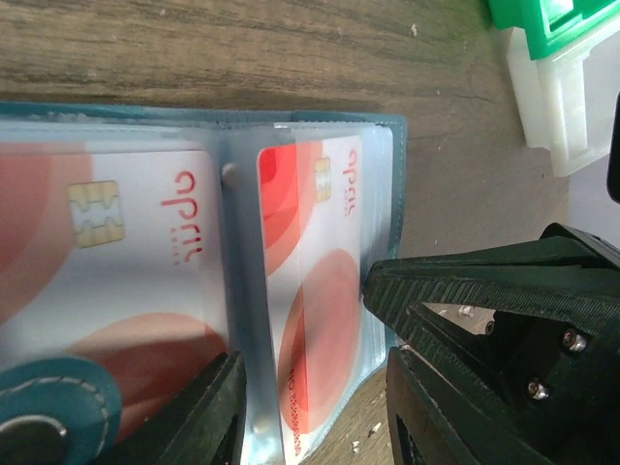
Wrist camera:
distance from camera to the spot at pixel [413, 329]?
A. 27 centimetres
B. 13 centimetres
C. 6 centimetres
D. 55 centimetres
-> B.
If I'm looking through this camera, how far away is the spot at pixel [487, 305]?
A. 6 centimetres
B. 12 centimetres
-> B.
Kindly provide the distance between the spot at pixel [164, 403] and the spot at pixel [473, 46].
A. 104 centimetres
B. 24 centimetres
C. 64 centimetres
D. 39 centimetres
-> B.
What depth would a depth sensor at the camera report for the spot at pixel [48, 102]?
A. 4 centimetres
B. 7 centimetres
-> B.
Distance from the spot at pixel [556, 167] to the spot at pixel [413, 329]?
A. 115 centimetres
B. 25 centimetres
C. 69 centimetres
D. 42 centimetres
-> B.
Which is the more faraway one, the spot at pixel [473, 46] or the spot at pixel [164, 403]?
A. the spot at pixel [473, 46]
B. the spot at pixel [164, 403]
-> A.
